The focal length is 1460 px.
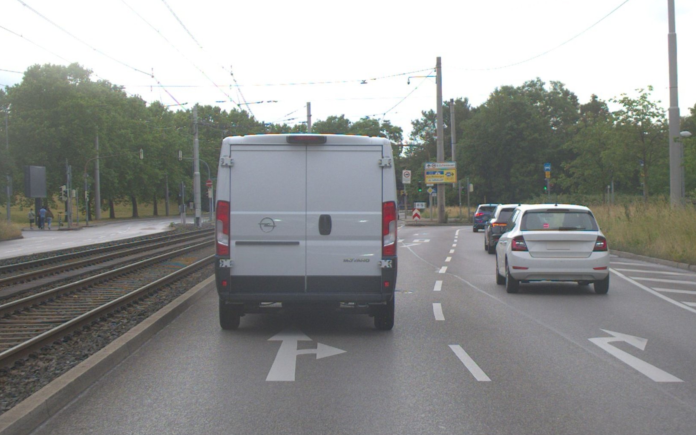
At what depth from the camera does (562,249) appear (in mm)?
22574

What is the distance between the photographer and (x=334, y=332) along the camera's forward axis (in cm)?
1626

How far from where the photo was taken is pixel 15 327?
1839 centimetres

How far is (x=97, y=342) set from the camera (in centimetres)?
1501

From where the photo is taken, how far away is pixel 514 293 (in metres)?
23.5

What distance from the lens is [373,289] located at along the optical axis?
15407mm

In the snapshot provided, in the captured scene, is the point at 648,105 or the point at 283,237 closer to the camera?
the point at 283,237

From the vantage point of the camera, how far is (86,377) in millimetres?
11238

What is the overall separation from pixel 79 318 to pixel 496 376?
313 inches

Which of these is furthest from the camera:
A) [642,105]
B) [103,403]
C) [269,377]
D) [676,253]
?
[642,105]

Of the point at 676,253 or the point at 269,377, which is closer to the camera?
the point at 269,377

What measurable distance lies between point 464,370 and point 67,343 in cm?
478

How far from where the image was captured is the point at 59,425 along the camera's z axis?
31.6 ft

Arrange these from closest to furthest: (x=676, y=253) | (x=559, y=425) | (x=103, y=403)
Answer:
(x=559, y=425), (x=103, y=403), (x=676, y=253)

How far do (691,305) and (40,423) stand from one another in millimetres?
13645

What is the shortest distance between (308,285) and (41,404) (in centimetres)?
586

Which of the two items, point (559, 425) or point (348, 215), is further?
point (348, 215)

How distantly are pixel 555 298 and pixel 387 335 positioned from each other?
6.66m

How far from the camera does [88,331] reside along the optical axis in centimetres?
1699

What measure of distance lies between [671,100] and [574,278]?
44.3 m

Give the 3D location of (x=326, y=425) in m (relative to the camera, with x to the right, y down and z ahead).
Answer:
(-0.15, 1.39, 9.79)

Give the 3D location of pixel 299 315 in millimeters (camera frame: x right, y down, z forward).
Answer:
(-542, 1085, 16187)

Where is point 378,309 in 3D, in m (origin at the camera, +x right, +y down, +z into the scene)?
(0.32, 0.98, 15.55)
